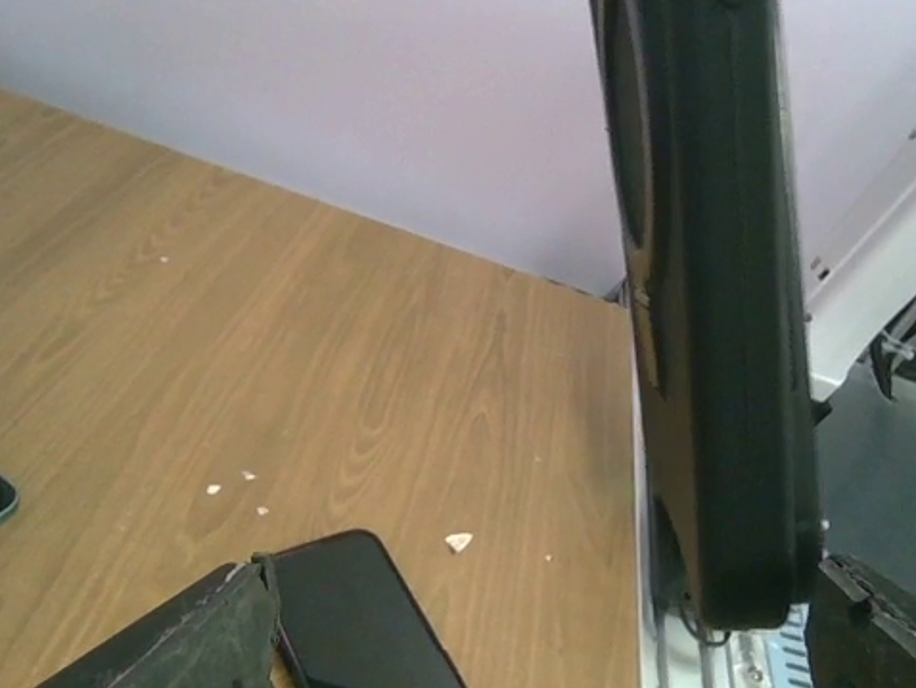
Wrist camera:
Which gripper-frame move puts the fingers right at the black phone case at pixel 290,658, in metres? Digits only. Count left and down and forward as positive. [0.120, 0.232, 0.194]
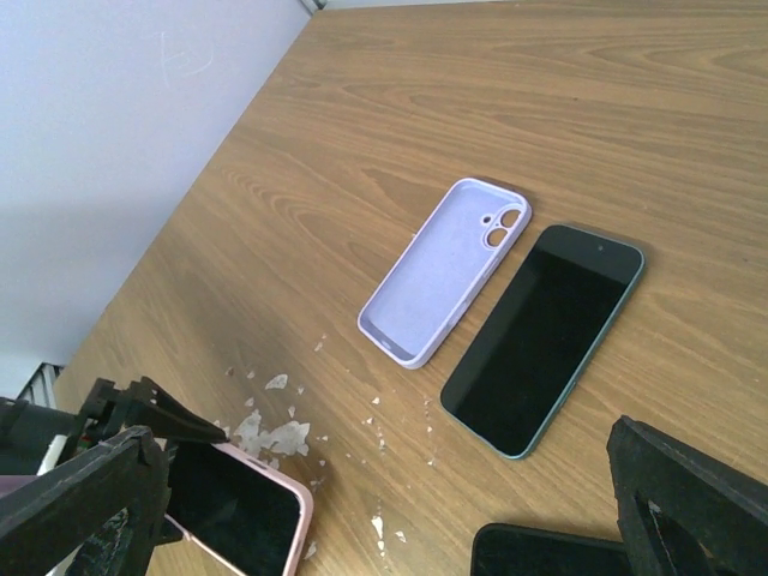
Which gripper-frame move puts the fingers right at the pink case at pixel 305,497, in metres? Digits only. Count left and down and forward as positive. [0.056, 0.201, 0.156]
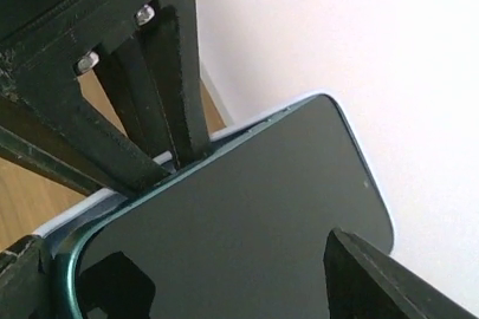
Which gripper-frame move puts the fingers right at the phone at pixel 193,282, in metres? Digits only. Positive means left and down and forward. [-0.001, 0.015, 0.007]
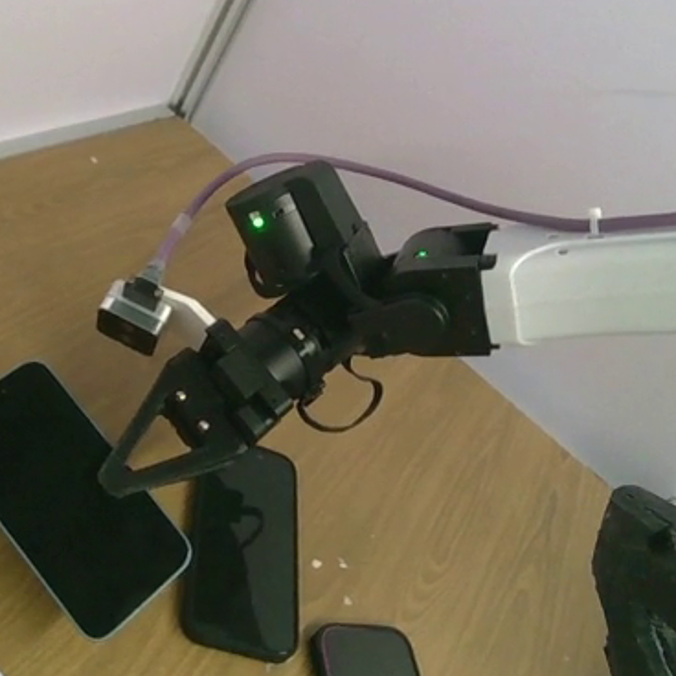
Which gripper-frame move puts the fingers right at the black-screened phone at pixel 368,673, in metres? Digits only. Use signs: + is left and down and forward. [-0.074, 0.345, 0.227]
